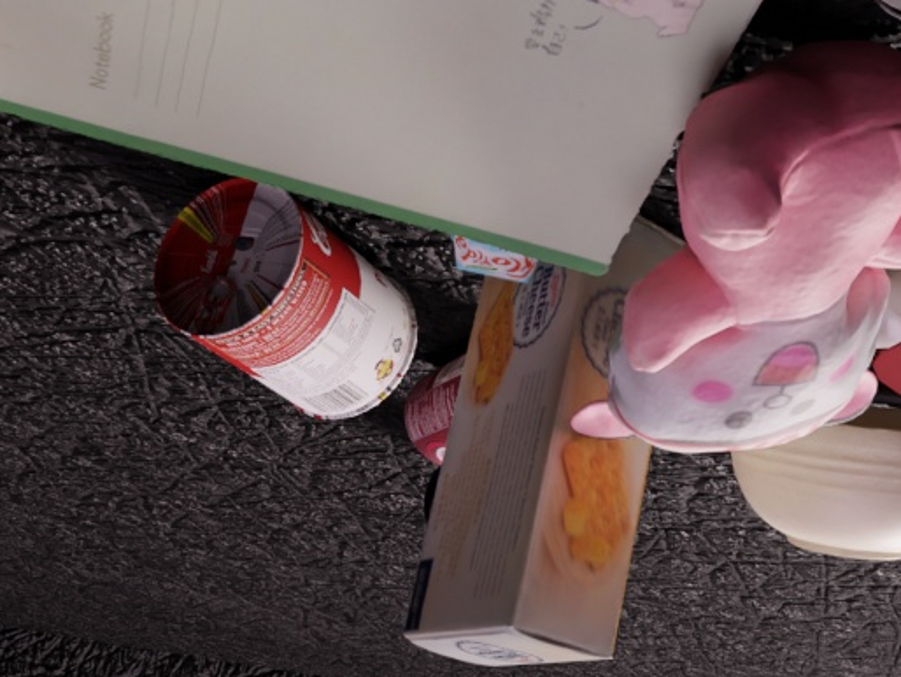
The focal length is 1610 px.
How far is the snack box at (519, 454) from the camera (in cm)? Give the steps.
Edge pixels: (637, 219), (553, 664)
Actual size ≈ 21.4 cm
Apparent size = √((637 − 553)² + (664 − 219)²) = 453 px
Distance from the camera = focal length × actual size ÷ apparent size = 1610 × 21.4 ÷ 453 = 76.1 cm
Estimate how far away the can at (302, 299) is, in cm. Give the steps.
Edge pixels: (171, 223), (405, 375)
Actual size ≈ 14.3 cm
Apparent size = √((405 − 171)² + (375 − 223)²) = 279 px
Distance from the camera = focal length × actual size ÷ apparent size = 1610 × 14.3 ÷ 279 = 82.5 cm
